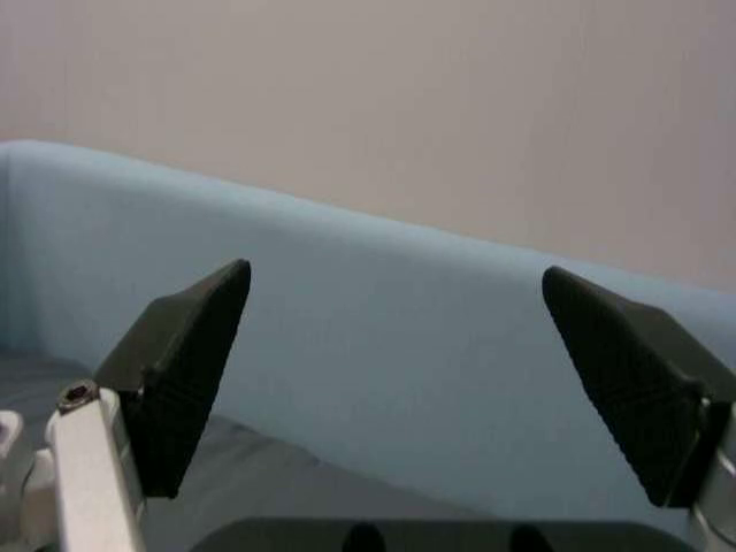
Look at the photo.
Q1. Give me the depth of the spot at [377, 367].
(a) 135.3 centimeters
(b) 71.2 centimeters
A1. (b)

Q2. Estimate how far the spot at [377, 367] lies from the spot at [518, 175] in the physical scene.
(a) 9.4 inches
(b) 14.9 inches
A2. (b)

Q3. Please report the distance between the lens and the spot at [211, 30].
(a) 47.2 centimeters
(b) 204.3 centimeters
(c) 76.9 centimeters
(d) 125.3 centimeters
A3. (c)

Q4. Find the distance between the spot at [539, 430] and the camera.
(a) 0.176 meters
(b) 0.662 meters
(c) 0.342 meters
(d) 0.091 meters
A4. (b)

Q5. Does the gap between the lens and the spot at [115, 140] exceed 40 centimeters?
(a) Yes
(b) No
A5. (a)

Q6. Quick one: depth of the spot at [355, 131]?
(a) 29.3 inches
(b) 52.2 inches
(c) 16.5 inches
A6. (a)

